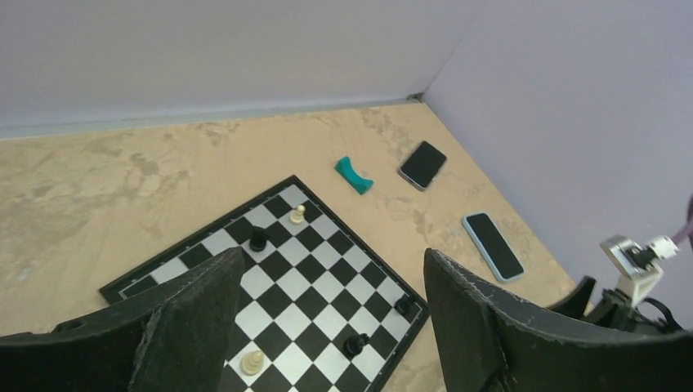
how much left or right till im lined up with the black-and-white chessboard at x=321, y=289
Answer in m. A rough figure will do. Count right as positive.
-0.03

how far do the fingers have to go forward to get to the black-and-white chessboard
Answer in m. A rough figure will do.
0.15

